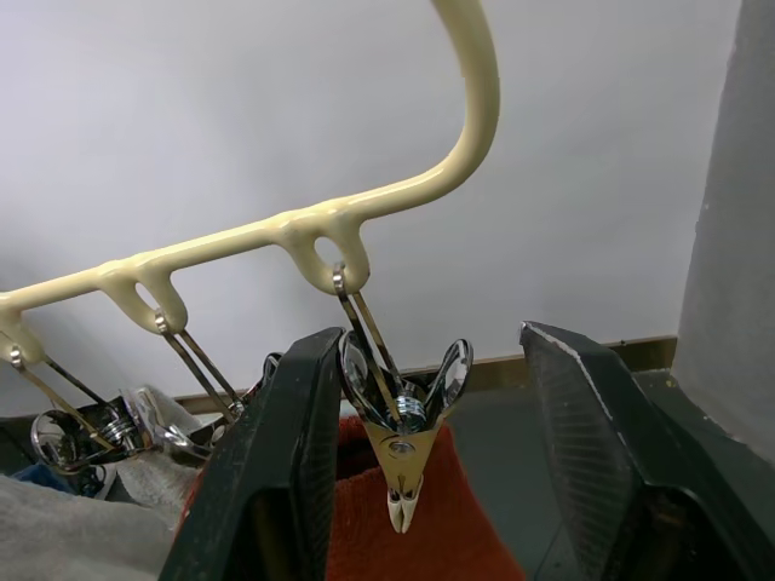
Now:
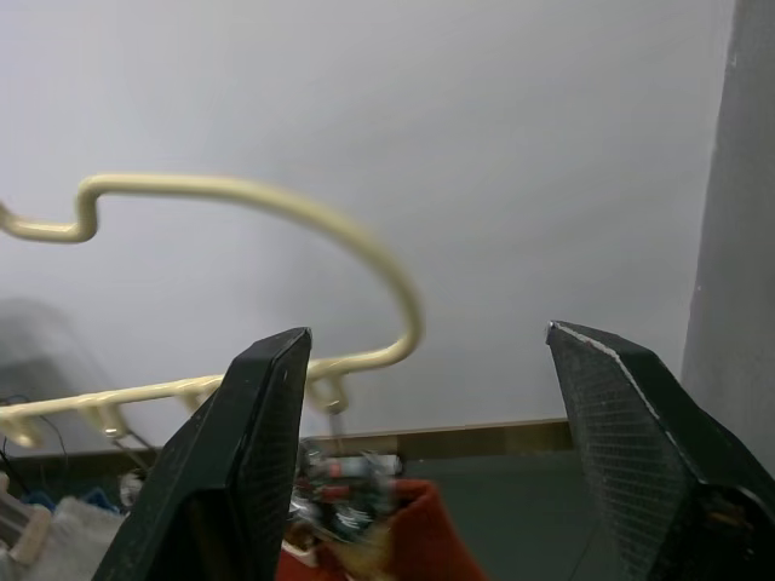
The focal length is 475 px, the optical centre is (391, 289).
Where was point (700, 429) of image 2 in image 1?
on the gripper
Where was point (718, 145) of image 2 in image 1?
[737, 45]
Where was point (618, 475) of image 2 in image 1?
on the gripper
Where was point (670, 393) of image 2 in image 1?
on the gripper
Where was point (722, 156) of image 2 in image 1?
[741, 57]
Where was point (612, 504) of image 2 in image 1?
on the gripper
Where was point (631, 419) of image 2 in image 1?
on the gripper
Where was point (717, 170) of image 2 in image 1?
[734, 73]
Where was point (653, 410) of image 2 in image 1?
on the gripper
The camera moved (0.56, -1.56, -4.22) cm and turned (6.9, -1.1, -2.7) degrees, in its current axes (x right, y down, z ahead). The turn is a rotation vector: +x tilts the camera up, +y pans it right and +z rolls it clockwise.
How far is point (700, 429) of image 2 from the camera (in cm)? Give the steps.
In image 1: it moves with the camera, so can't triangulate
Depth by eye: about 6.6 cm
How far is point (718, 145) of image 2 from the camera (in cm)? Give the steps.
In image 1: (737, 45)
Lens distortion: small
Corrected for the turn = (737, 45) rotated by (-6.9, 1.1, 2.7) degrees = (743, 126)
Disparity in x = 743 - 718 = 25 px
Pixels from centre = 743 - 391 = 352 px
Depth = (focal length * move right - pixels from centre * move ahead) / disparity = (475 * 0.56 - 352 * (-4.22)) / 25 = (266 - (-1485.44)) / 25 = 1751.44 / 25 = 70.1 cm
